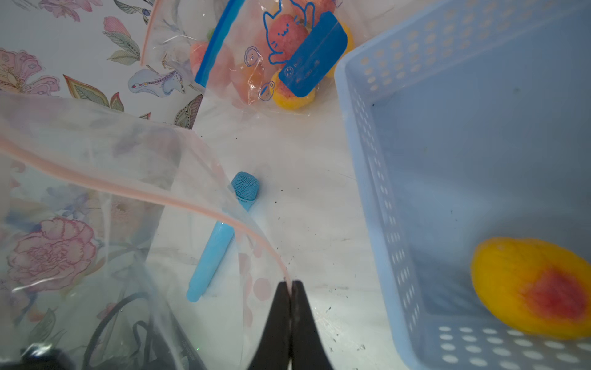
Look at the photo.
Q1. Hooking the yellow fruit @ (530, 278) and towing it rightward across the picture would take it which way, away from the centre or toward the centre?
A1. away from the centre

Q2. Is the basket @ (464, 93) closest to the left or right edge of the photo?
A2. right

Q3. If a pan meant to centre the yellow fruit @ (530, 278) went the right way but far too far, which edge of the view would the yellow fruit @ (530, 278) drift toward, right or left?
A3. left

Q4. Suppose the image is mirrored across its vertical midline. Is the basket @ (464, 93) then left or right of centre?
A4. left

